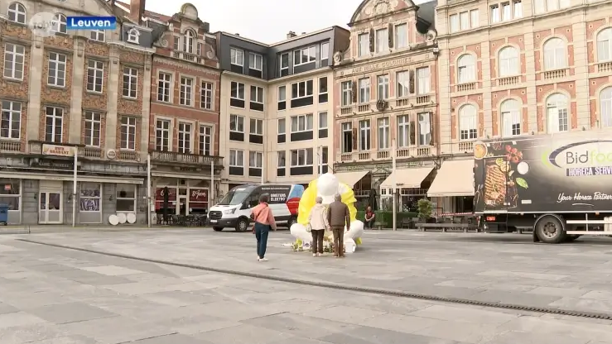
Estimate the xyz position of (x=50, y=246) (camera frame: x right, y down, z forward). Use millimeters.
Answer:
(-8030, 2335, 16852)

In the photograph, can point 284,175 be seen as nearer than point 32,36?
No

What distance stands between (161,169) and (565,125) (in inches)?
1032

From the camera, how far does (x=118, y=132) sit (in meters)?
36.3

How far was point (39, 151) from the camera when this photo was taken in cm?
3233

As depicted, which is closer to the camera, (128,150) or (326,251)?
(326,251)

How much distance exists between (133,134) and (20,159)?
7580 millimetres

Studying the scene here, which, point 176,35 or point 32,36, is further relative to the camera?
point 176,35

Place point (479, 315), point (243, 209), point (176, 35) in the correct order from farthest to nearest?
point (176, 35), point (243, 209), point (479, 315)

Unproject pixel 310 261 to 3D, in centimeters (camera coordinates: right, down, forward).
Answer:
(10, 212, 1251)

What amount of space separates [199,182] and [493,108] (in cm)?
2151

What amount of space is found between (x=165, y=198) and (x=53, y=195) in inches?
274

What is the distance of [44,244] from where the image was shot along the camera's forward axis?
17.4 m

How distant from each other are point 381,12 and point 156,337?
115 feet

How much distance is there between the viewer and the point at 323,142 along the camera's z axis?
40.1 m

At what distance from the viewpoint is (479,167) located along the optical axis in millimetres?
19621

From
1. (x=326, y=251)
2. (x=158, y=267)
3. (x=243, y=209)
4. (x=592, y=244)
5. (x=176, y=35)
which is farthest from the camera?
(x=176, y=35)

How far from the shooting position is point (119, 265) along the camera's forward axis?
1169 centimetres

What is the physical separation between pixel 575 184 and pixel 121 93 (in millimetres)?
29494

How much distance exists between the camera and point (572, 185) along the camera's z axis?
17575 millimetres

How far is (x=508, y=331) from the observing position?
5591 mm

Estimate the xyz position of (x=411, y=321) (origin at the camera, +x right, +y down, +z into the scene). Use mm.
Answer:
(1212, 1721, 6084)

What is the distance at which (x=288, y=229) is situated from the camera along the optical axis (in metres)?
30.2
